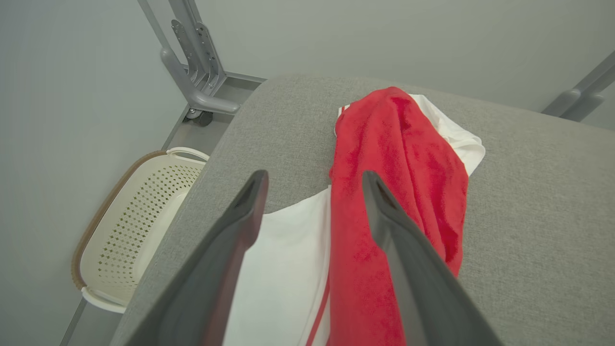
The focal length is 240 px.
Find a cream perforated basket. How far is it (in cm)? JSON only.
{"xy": [140, 212], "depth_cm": 54.2}
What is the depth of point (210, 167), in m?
0.288
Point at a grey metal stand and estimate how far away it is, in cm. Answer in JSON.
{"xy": [192, 63], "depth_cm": 74.8}
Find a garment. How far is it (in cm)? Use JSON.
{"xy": [399, 182], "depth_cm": 20.1}
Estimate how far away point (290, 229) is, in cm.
20.4
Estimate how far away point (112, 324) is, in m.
0.441
